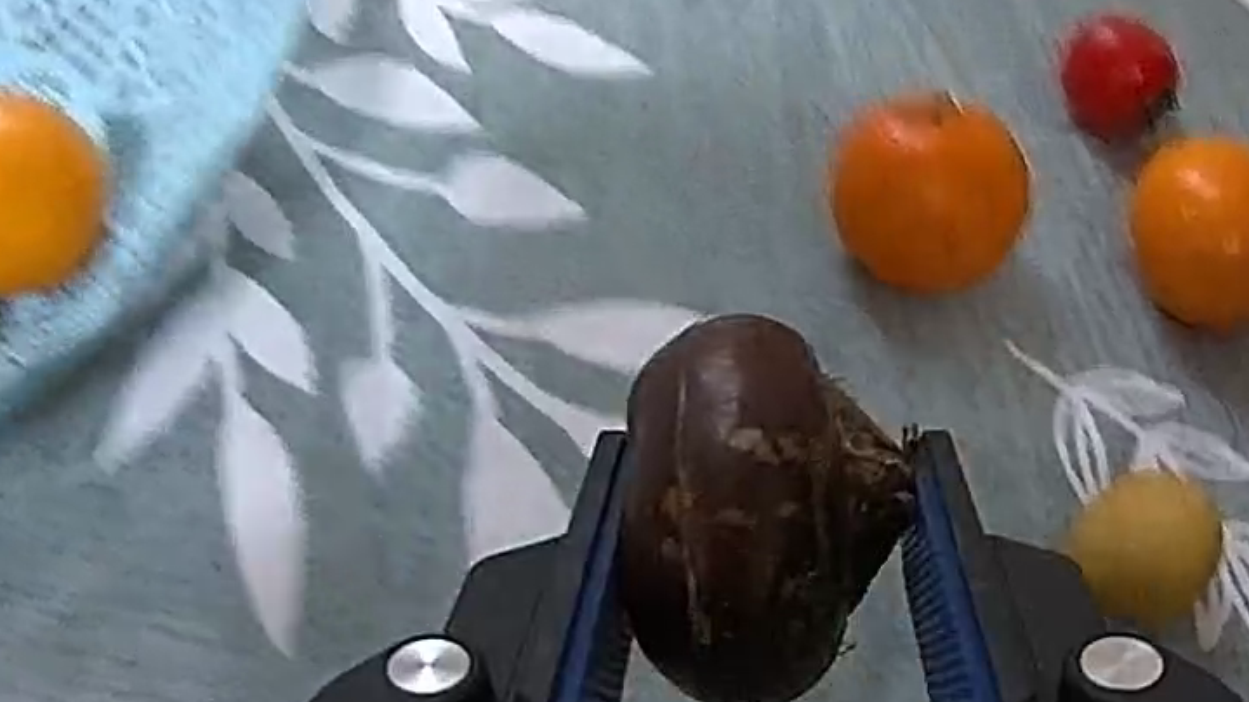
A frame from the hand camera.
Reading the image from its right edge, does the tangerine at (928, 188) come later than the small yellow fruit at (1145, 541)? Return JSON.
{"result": "yes"}

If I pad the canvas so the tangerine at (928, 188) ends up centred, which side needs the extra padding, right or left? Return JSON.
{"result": "right"}

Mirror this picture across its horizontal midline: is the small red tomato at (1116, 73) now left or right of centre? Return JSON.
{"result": "right"}

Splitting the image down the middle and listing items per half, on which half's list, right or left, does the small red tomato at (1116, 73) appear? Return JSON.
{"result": "right"}

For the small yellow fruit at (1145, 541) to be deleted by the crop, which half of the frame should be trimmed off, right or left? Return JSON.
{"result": "right"}

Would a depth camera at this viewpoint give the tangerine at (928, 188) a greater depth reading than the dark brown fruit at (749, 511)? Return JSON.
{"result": "yes"}

